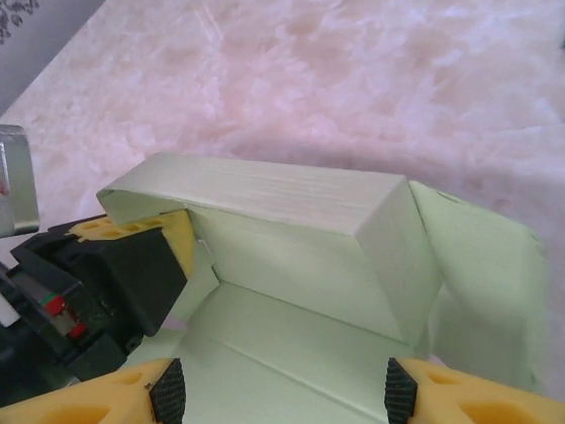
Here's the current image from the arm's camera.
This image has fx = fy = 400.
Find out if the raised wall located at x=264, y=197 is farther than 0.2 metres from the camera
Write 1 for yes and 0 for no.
0
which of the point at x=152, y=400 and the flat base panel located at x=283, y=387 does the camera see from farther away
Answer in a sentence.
In this photo, of the point at x=152, y=400 and the flat base panel located at x=283, y=387, the more distant one is the flat base panel located at x=283, y=387.
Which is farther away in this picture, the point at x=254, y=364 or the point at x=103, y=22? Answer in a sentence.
Looking at the point at x=254, y=364 and the point at x=103, y=22, the one further back is the point at x=103, y=22.
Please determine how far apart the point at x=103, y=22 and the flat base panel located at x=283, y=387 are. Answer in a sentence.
The direct distance between the point at x=103, y=22 and the flat base panel located at x=283, y=387 works out to 0.55 metres.
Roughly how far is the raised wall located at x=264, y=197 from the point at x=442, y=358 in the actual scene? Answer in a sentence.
A straight line from the raised wall located at x=264, y=197 to the point at x=442, y=358 would be 0.14 metres long.
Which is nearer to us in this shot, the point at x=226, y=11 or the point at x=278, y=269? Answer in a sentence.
From the camera's viewpoint, the closer of the point at x=226, y=11 and the point at x=278, y=269 is the point at x=278, y=269.
